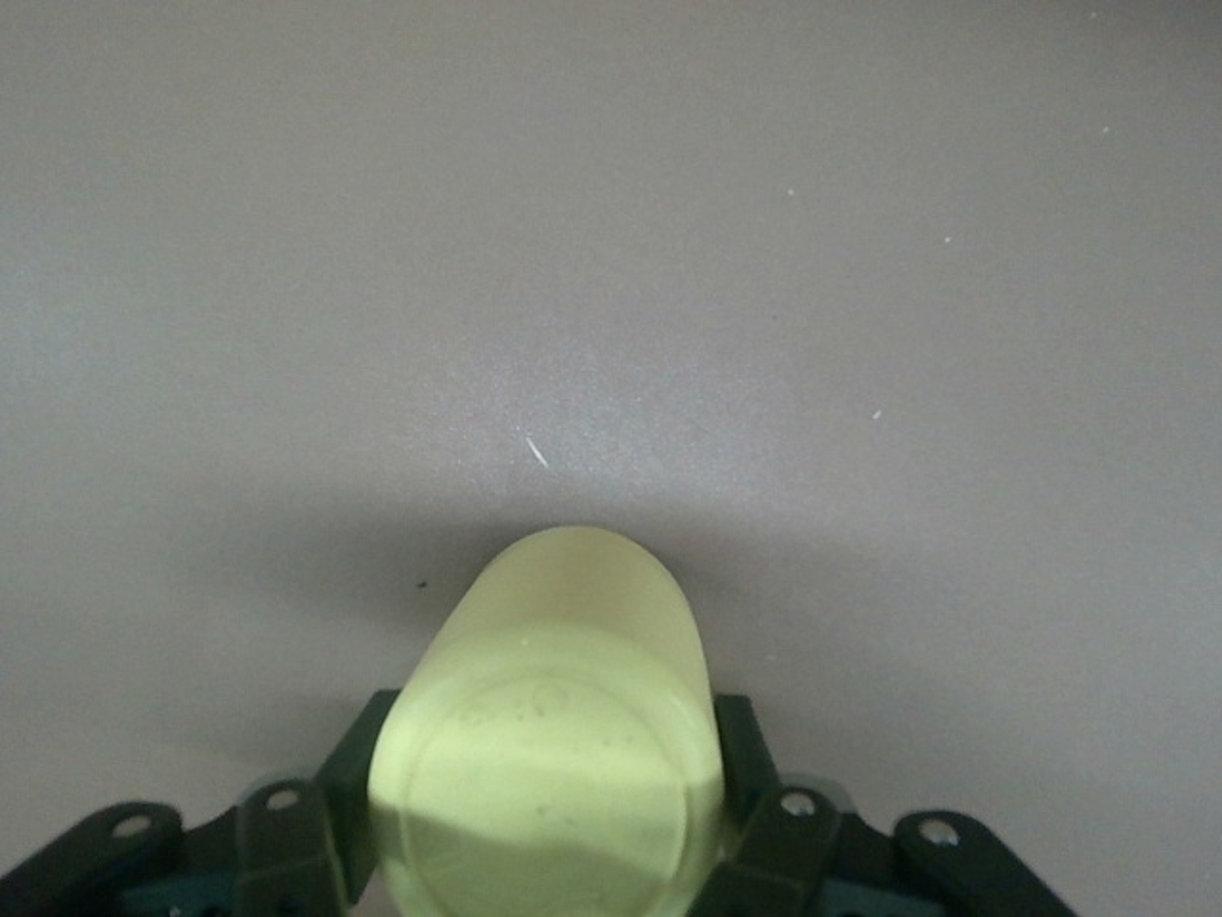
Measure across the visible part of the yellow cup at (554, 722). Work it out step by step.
True size: about 5.2 cm
Endpoints: (386, 722), (715, 722)
Size in pixels = 715 - 386 = 329 px
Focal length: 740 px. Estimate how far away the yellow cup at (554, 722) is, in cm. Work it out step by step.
Distance = focal length * true size / size in pixels = 740 * 5.2 / 329 = 11.7 cm
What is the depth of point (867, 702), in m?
0.192
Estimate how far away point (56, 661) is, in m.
0.191
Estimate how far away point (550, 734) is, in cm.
10.9
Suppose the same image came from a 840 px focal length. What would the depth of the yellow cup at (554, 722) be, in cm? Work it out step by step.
Distance = focal length * true size / size in pixels = 840 * 5.2 / 329 = 13.3 cm
